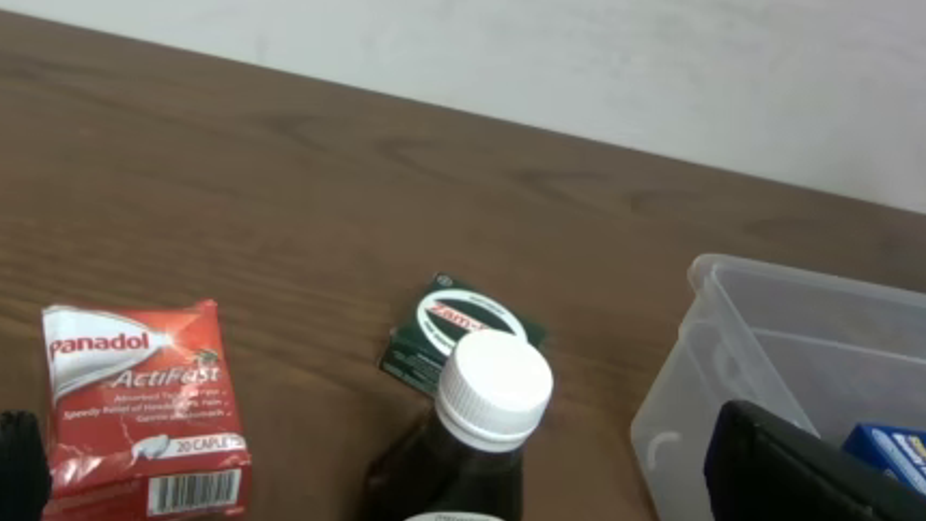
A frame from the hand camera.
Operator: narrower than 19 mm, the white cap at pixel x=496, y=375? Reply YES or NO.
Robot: NO
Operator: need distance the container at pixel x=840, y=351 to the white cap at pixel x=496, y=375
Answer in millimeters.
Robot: 216 mm
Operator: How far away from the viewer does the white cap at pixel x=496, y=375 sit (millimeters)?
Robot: 195 mm
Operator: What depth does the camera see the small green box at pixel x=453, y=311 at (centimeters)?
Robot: 34.8 cm
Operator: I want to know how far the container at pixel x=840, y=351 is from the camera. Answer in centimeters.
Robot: 31.3 cm
